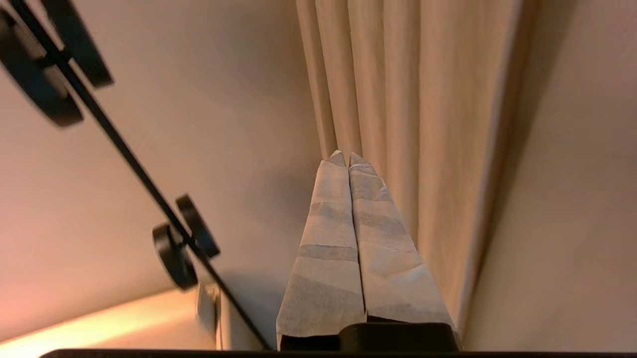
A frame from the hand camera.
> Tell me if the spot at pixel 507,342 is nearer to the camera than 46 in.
Yes.
